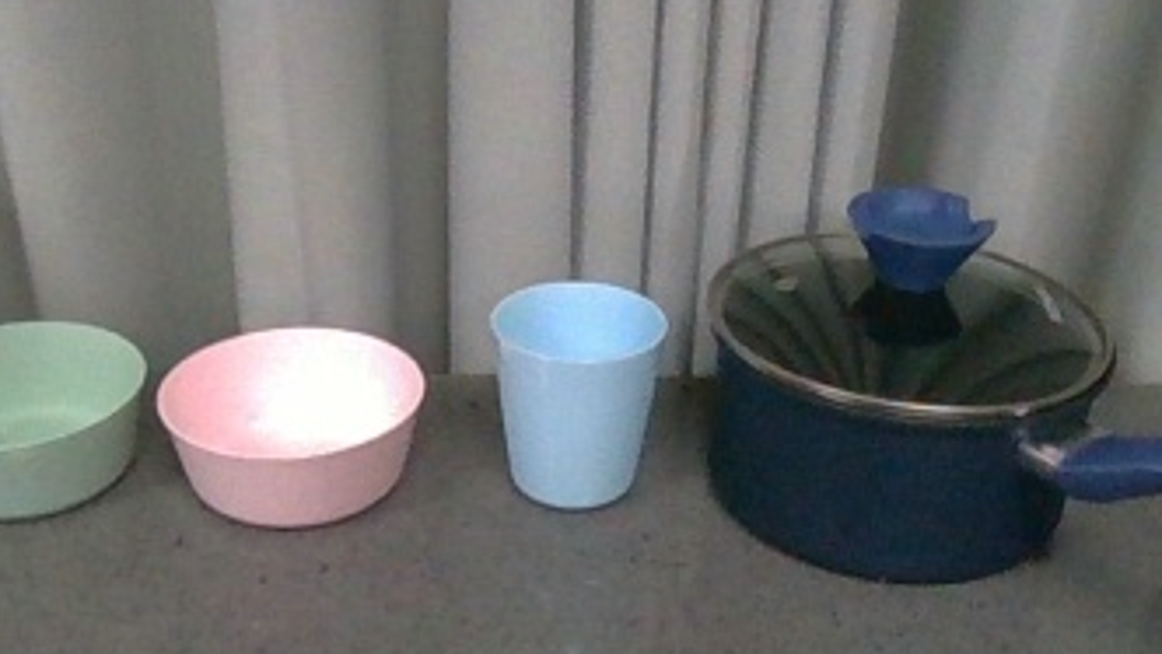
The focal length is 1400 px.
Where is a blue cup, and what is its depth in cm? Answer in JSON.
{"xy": [575, 344], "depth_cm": 64.0}
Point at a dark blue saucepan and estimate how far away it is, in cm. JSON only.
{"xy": [908, 379], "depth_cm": 54.6}
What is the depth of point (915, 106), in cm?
67.8
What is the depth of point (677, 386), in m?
0.716
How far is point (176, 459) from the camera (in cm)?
65.3
